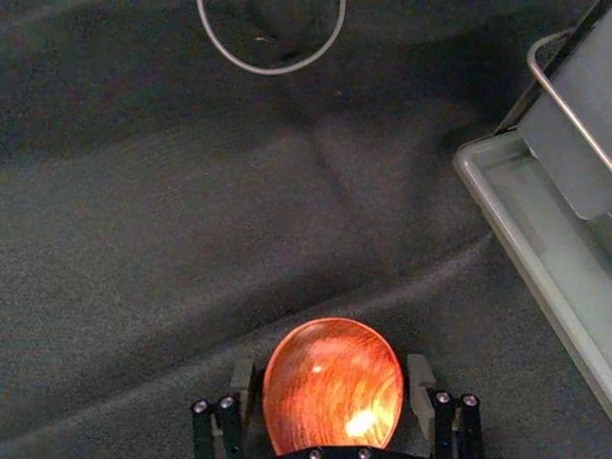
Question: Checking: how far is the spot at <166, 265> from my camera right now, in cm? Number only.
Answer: 21.7

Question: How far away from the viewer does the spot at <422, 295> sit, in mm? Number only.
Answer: 208

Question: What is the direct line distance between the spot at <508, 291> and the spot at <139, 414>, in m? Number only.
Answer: 0.205

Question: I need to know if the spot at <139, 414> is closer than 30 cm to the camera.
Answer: yes

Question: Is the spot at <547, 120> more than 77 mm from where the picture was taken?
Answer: yes

